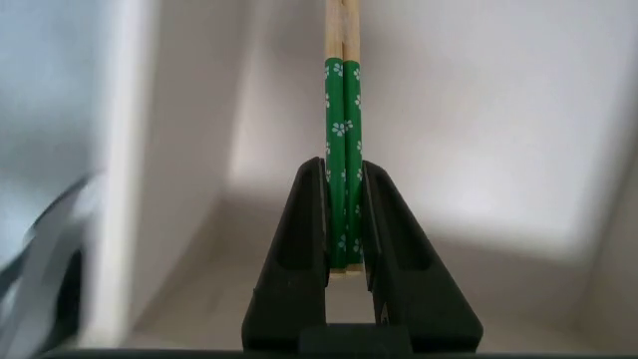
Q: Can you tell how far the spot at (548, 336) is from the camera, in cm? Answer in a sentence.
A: Seen from the camera, the spot at (548, 336) lies at a depth of 26cm.
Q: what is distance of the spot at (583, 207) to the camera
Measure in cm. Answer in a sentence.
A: The distance from the camera to the spot at (583, 207) is 27cm.
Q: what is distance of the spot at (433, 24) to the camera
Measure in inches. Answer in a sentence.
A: The depth of the spot at (433, 24) is 10in.
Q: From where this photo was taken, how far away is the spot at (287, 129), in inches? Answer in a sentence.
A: The spot at (287, 129) lies at roughly 11in from the camera.
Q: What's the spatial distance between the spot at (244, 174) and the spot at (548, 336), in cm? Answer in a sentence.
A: In the real scene, the spot at (244, 174) and the spot at (548, 336) are separated by 29cm, point to point.
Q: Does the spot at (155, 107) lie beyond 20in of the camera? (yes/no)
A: No
